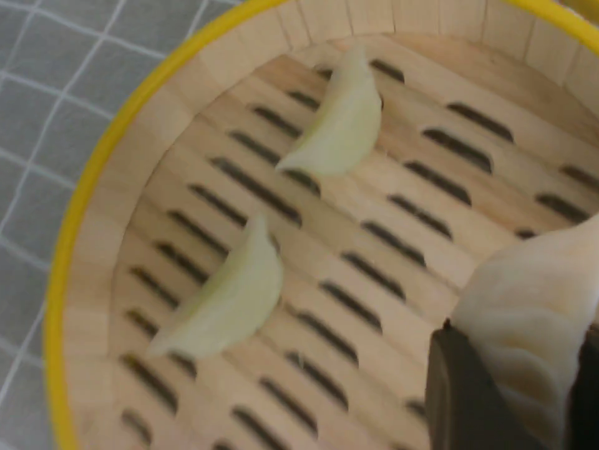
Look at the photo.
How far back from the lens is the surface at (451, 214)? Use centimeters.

Approximately 23.6 cm

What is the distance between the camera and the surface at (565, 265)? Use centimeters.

Approximately 12.5 cm

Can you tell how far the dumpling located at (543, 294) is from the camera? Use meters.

Approximately 0.123 m

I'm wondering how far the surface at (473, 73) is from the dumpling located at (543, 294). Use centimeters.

Approximately 15.2 cm

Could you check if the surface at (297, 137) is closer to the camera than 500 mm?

Yes

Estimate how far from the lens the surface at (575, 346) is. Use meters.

Approximately 0.114 m

